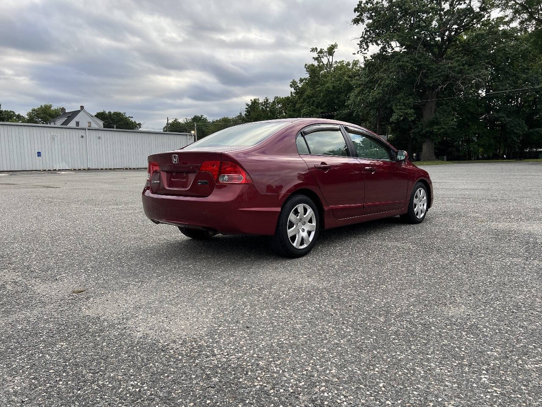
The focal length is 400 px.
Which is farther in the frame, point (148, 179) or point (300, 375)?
point (148, 179)

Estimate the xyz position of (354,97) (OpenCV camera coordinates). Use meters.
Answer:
(8.51, -10.85, 40.88)

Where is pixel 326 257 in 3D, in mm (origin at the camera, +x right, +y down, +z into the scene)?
(593, 575, 4258)

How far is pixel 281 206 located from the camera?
4.04m

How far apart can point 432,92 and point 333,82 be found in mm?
16966

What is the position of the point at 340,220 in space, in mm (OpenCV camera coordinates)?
(834, 200, 4781)

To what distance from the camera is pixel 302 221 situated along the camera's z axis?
4.27 metres

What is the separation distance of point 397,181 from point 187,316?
3.94 metres

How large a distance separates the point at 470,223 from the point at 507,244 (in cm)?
137

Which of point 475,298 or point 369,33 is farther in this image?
point 369,33

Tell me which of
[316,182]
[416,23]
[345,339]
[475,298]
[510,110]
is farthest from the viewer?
[510,110]

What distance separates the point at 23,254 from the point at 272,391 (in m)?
3.77

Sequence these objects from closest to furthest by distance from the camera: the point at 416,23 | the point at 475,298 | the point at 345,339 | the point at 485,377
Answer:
the point at 485,377, the point at 345,339, the point at 475,298, the point at 416,23

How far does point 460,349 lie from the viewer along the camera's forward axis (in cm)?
228

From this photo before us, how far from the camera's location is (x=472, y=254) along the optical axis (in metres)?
4.26

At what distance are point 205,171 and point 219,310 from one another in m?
1.52

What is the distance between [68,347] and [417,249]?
142 inches

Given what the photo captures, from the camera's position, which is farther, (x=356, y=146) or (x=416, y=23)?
(x=416, y=23)

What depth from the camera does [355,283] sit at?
3391 mm

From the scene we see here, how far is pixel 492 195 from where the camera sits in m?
9.53

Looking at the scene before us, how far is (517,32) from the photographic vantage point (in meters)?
37.4

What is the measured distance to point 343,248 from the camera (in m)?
4.64

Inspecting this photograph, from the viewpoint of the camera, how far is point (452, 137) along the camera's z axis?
46.8 metres
